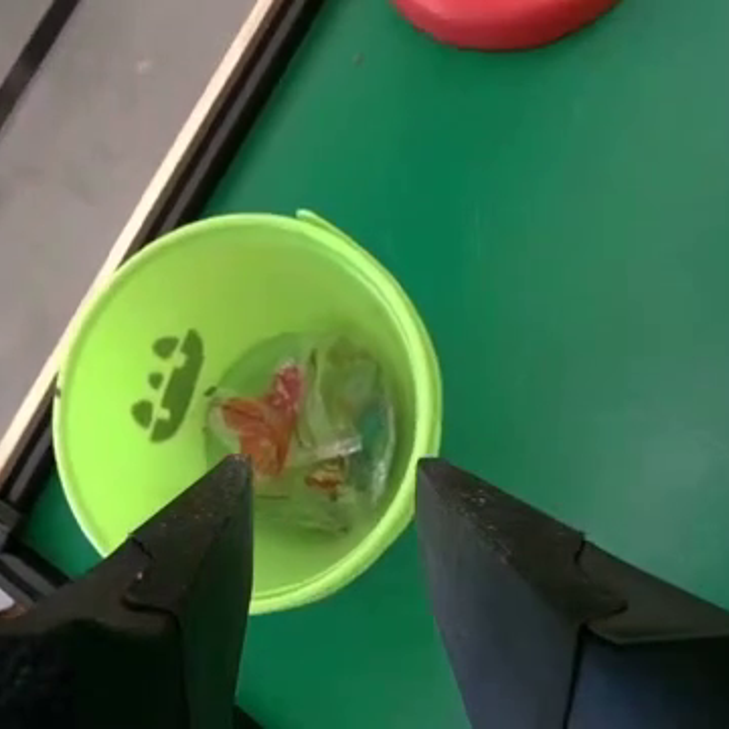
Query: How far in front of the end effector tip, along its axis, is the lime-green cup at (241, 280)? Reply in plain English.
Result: The fingertips would come level with the lime-green cup at (241, 280) after a forward move of 0.198 m.
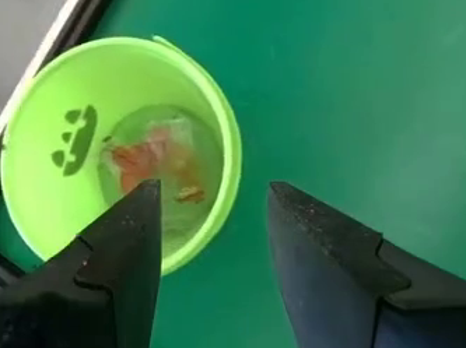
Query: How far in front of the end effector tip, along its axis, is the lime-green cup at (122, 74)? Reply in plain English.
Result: The fingertips would come level with the lime-green cup at (122, 74) after a forward move of 0.223 m.
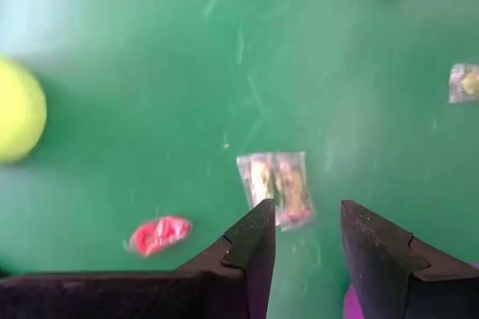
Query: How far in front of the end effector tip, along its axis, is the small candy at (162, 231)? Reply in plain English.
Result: The fingertips would come level with the small candy at (162, 231) after a forward move of 0.139 m.
